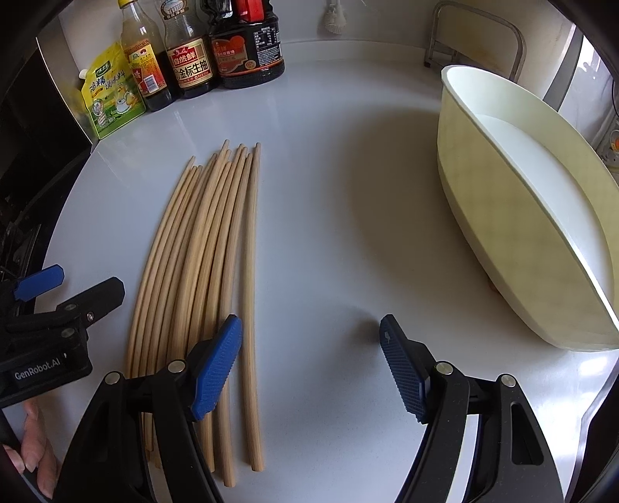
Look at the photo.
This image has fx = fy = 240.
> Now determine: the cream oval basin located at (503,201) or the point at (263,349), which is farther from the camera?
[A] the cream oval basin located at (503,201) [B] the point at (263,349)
[B] the point at (263,349)
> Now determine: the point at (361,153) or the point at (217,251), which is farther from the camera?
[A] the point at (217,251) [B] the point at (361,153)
[B] the point at (361,153)
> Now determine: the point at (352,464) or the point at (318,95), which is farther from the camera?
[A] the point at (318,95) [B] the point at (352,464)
[A] the point at (318,95)
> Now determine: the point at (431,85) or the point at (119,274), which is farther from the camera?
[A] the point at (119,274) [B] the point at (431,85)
[B] the point at (431,85)
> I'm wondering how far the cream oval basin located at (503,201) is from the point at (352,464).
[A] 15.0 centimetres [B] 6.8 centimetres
[A] 15.0 centimetres
